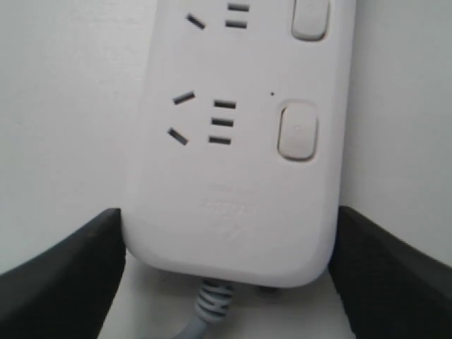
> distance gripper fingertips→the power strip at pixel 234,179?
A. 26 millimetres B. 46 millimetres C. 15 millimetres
A.
